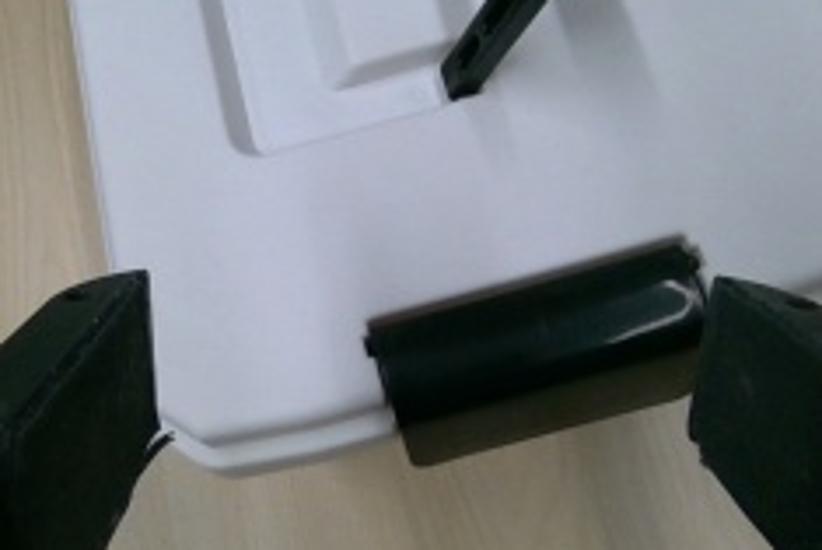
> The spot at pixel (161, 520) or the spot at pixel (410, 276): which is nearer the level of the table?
It's the spot at pixel (161, 520).
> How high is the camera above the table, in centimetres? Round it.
The camera is at 30 centimetres.
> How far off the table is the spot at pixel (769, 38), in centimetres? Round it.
Its height is 15 centimetres.
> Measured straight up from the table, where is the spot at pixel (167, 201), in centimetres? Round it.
It's 15 centimetres up.
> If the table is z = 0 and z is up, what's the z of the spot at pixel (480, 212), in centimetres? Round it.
It's 15 centimetres up.
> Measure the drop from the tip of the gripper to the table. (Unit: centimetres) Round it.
I'd estimate 19 centimetres.
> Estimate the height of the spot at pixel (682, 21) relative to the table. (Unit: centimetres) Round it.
It's 15 centimetres up.
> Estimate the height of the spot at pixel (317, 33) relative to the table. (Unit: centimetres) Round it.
It's 14 centimetres up.
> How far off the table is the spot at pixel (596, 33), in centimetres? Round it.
It's 15 centimetres up.
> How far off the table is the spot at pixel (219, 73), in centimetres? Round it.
Its height is 14 centimetres.
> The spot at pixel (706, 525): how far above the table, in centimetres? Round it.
It's 0 centimetres up.
